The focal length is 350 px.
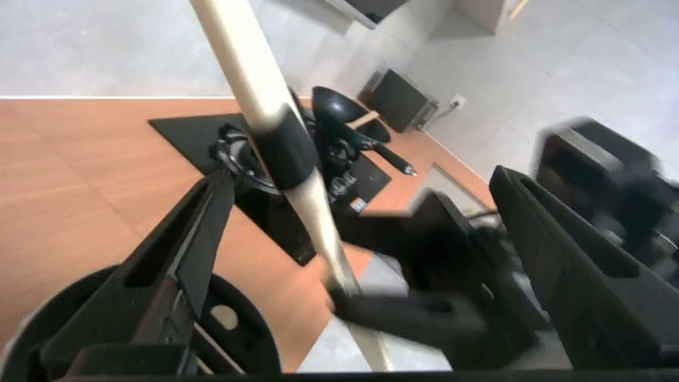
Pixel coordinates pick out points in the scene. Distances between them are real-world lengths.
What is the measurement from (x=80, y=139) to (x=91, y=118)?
0.07m

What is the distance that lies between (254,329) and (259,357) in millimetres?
21

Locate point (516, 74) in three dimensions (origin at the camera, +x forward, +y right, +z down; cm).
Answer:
(181.7, 92.9, -64.4)

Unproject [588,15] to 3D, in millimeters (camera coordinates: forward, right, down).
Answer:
(1648, 1197, -877)

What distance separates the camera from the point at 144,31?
0.61 meters

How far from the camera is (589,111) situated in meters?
1.72

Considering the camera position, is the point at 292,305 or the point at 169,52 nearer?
the point at 292,305

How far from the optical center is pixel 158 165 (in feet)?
1.92

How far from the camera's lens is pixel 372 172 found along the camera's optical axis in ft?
3.76

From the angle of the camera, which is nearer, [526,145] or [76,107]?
[76,107]

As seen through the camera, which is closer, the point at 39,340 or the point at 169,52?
the point at 39,340

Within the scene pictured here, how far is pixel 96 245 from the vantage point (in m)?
0.41

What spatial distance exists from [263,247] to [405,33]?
144.0 cm

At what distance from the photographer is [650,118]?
1.62 m

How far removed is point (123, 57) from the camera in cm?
61.7

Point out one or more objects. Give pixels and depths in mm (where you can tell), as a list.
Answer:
- black cooktop (180, 133): 691 mm
- handle (239, 53)

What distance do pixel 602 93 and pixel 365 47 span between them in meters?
1.23

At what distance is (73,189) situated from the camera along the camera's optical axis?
44.2cm
